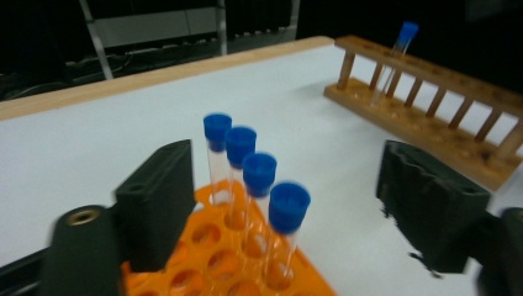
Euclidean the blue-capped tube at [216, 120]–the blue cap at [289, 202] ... 7.0cm
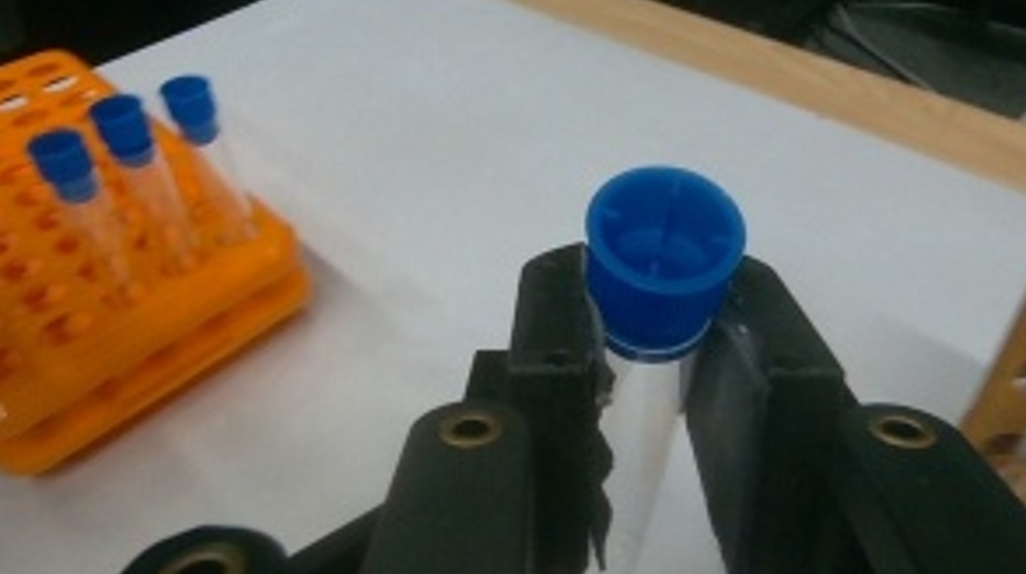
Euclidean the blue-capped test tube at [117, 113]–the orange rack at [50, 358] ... 8.6cm
